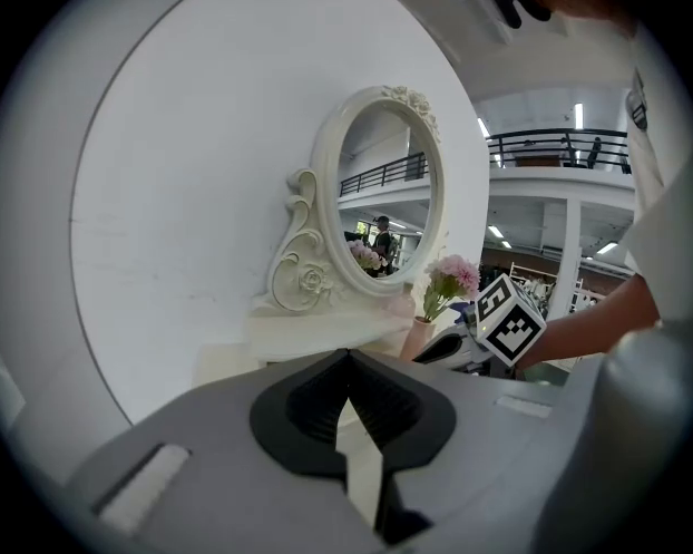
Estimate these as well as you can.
In three-dimensional space, how far apart are the spot at (369, 363) and the spot at (322, 236)?
(a) 0.32 meters (b) 0.15 meters (c) 1.33 meters (d) 0.65 meters
Answer: a
How much distance separates the camera from the spot at (210, 307)?
(a) 1.13 meters (b) 0.31 meters (c) 0.59 meters
Answer: b
The spot at (462, 201) and the spot at (443, 305): which is further from the camera?
(a) the spot at (462, 201) (b) the spot at (443, 305)
Answer: a
How far away from the viewer does the spot at (322, 236) sit?
(a) 0.36 meters (b) 0.24 meters
Answer: a
